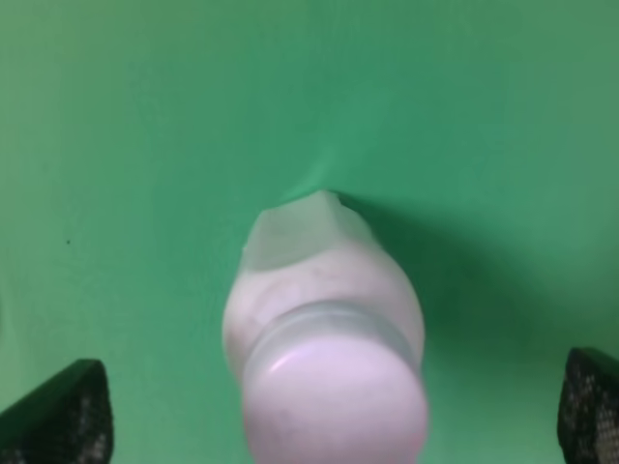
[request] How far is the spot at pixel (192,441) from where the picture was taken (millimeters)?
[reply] Somewhere near 288 mm.
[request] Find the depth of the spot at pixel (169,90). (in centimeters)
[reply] Close to 25.4 cm.
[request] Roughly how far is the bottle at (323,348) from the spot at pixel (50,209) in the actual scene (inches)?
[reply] Approximately 7.5 in.
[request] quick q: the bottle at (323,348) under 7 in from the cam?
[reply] yes
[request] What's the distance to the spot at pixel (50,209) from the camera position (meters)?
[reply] Around 0.262 m.
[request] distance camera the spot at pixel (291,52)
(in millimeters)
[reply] I'd say 252 mm.
